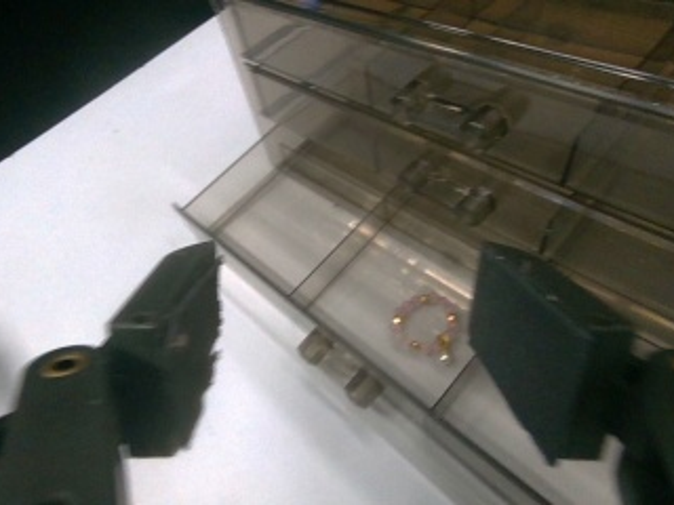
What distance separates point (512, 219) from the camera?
16.1cm
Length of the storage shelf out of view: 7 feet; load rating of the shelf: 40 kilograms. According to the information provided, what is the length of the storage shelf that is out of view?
The storage shelf is stated to be 7 feet long.
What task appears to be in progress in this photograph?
A gripper appears to be handling a small drawer unit, possibly to open or close a drawer or to retrieve the item inside.
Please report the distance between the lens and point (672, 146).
10.9cm
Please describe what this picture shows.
The picture shows two dark gripper fingers in front of a transparent, smoky-tinted drawer unit on a white surface, with an open, divided drawer holding a pink and gold beaded bracelet.
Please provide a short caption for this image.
Beaded bracelet in a transparent drawer
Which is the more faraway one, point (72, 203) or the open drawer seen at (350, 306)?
point (72, 203)
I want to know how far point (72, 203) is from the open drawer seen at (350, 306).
19.9cm
